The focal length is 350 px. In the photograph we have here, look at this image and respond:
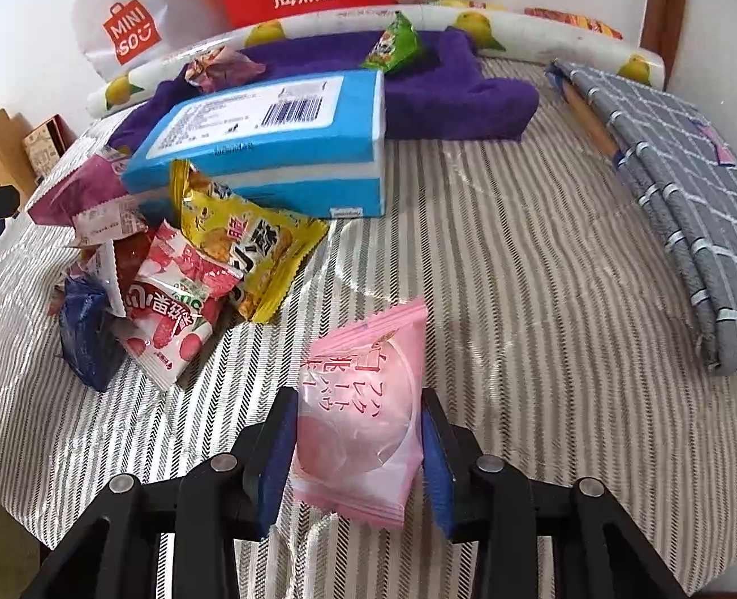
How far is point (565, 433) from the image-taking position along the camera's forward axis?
12.3cm

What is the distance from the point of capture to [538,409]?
130mm

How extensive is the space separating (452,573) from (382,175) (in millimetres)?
181

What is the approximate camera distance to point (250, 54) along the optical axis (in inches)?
13.14

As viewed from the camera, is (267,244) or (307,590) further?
(267,244)

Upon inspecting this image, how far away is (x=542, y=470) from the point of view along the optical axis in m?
0.117

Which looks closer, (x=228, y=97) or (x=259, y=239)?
(x=259, y=239)

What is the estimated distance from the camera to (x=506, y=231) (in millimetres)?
183

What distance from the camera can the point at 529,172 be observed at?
211mm

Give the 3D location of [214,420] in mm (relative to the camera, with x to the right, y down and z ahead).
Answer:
(-68, 54, 137)

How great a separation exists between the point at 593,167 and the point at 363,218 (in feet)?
0.614

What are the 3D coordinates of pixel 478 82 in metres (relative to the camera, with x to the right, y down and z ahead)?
(0.082, -0.159, 0.211)

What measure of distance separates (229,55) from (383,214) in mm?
285

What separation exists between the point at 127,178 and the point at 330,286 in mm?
142

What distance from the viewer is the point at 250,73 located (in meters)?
0.315

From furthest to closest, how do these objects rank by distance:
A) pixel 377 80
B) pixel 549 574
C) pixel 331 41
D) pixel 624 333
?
1. pixel 331 41
2. pixel 377 80
3. pixel 624 333
4. pixel 549 574

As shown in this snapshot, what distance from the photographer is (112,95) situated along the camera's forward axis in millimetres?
350

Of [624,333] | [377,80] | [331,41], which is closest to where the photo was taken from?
[624,333]

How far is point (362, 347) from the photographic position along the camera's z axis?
11.1cm

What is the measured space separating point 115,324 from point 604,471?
0.825 feet

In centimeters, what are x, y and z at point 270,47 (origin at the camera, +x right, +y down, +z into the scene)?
(-11.6, -30.8, 33.0)

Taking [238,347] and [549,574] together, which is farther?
[238,347]

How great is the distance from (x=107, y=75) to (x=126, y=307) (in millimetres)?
501
